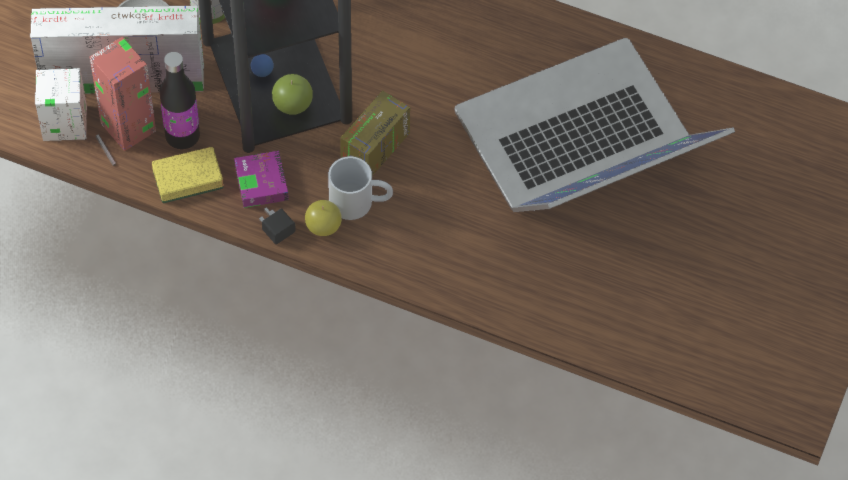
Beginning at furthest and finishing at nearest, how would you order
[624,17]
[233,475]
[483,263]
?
[624,17] > [233,475] > [483,263]

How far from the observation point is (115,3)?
4.587 m

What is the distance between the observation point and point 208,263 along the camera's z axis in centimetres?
504.0

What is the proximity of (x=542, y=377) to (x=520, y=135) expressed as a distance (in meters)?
0.655

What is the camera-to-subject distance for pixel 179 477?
4810 mm

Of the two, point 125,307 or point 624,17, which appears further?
point 624,17

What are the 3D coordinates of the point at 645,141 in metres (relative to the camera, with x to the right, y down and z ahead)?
(0.381, -0.170, 4.446)

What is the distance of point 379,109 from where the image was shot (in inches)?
172.63

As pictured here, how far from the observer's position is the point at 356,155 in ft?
14.329

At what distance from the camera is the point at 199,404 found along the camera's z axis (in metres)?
4.886

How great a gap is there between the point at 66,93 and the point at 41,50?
88 mm

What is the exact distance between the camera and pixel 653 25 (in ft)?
17.517

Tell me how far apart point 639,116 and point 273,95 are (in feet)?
2.078

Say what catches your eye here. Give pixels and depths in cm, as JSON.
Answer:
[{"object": "mug", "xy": [354, 187], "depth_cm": 439.9}, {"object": "charger", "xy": [277, 225], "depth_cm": 432.6}]

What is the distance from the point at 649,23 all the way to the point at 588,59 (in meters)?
0.842

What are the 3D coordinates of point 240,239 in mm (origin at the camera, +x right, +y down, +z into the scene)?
(-309, -1, 4350)

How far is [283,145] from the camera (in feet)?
14.579

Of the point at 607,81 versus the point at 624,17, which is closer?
the point at 607,81
